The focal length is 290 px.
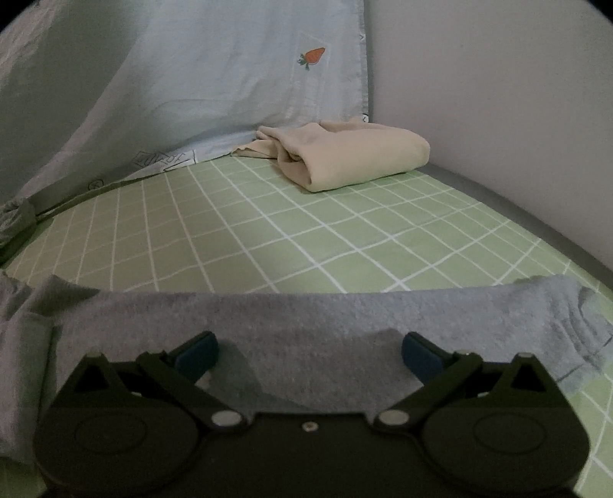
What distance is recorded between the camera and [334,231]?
0.242 metres

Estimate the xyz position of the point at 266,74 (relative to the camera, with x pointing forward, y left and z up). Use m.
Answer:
(0.379, 0.072, 0.302)

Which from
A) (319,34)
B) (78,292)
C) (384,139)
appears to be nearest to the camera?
(78,292)

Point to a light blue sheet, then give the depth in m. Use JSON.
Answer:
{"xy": [230, 77], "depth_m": 0.353}

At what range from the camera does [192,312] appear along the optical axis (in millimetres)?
162

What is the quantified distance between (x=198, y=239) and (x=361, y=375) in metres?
0.177

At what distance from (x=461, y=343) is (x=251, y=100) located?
43.7 centimetres

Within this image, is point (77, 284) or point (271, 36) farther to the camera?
point (271, 36)

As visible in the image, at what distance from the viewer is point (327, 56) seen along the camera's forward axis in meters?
0.407

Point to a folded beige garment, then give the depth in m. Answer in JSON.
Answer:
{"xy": [352, 156], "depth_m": 0.297}

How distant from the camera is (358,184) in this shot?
1.076 feet

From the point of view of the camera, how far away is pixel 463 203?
0.304m

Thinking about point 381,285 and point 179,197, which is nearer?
point 381,285

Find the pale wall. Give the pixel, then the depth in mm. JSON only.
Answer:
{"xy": [498, 96], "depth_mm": 271}

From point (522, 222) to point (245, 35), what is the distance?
46.9 centimetres

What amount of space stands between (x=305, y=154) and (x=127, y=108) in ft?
0.907

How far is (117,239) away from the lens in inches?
9.22

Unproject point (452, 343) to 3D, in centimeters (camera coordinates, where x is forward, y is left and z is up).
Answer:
(14.8, -8.2, -4.7)

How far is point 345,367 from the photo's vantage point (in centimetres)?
13.7

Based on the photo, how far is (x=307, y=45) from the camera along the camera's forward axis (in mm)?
379
